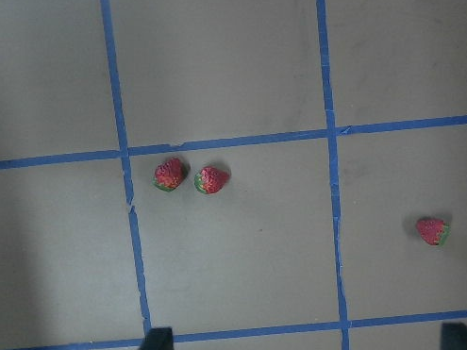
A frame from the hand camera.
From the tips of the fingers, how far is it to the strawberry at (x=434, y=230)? 380 millimeters
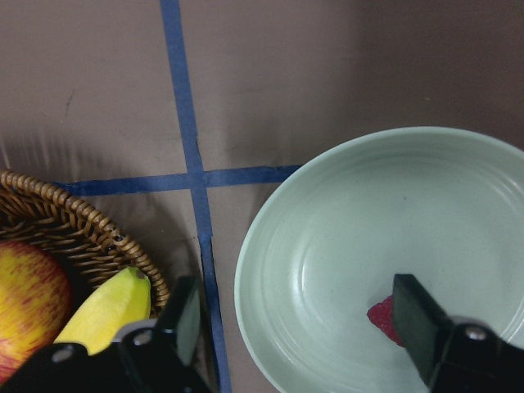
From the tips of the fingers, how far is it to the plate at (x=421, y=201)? 102 millimeters
